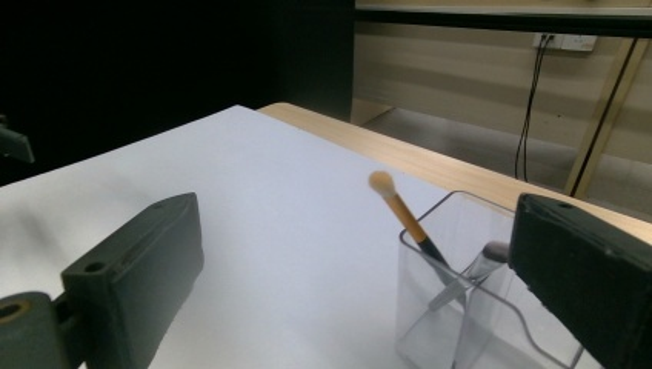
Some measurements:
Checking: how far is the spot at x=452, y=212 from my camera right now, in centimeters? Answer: about 20.3 centimeters
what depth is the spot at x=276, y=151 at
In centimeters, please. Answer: about 48.1 centimeters
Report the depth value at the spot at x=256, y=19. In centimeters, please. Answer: about 97.9 centimeters
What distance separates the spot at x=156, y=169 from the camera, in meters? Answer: about 0.466 meters
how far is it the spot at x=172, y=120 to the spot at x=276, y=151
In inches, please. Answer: about 22.0 inches
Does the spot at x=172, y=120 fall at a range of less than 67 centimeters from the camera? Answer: no
